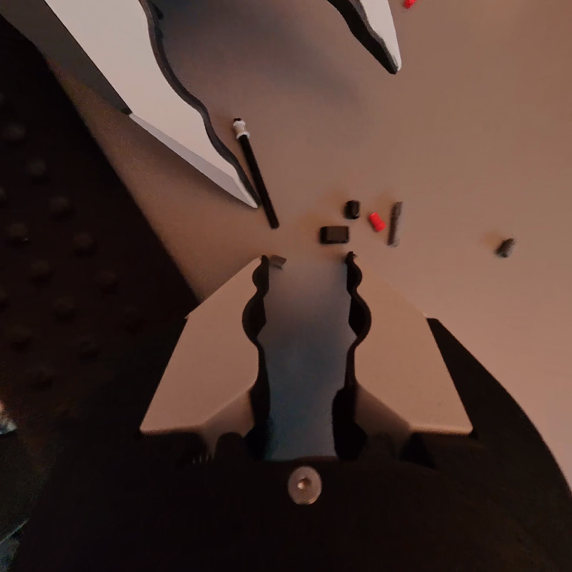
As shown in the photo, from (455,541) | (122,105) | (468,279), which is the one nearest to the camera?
(455,541)

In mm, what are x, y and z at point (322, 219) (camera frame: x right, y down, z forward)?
(21, -37, 156)

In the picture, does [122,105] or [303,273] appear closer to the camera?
[122,105]

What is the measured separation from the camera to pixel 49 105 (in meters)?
0.160

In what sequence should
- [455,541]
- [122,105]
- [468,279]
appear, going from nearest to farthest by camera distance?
[455,541] → [122,105] → [468,279]

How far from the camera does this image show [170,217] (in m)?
0.165

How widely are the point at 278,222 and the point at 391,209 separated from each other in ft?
0.204

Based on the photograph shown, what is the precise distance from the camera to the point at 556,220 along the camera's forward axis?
0.470ft

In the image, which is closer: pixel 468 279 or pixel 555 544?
pixel 555 544

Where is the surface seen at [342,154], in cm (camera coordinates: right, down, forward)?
(3.2, -7.3, 15.8)

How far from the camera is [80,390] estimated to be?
0.461 feet

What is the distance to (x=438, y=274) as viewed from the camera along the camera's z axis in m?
0.148

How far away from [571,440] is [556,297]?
0.073 m

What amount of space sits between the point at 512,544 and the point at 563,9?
0.842ft

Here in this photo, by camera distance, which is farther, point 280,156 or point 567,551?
point 280,156

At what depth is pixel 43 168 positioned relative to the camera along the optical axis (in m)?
0.151

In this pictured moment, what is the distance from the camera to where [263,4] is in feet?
0.553

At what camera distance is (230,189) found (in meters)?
0.147

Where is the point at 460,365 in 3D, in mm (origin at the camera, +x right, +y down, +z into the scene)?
(47, 21, 74)

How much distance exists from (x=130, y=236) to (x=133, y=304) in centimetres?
3.4

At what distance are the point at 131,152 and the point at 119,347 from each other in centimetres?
10.8

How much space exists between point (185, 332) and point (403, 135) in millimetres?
152

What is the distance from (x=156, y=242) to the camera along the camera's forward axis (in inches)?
6.21
